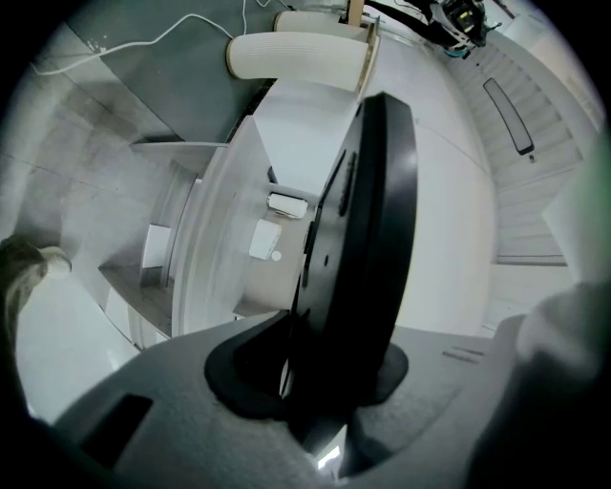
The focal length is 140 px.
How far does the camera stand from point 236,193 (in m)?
0.39

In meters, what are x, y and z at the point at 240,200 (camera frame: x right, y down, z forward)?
(-0.211, -0.136, 0.428)

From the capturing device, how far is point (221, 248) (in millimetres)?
404

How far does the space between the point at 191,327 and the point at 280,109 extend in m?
1.28

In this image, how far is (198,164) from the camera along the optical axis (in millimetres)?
475

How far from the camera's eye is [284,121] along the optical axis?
782 millimetres

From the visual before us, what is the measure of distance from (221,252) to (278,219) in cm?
38.9

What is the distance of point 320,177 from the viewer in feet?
2.51

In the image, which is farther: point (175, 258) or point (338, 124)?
point (338, 124)

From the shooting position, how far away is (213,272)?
15.08 inches

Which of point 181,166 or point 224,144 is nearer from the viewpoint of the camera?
point 224,144

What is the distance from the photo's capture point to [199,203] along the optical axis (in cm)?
30.7

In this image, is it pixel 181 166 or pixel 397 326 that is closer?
pixel 181 166

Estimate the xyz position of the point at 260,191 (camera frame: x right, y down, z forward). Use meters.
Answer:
(-0.190, -0.212, 0.563)

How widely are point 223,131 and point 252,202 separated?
642mm

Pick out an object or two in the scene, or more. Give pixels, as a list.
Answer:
- keyboard [368,240]

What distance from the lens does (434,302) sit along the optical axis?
0.75 metres

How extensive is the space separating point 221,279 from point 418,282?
1050 millimetres
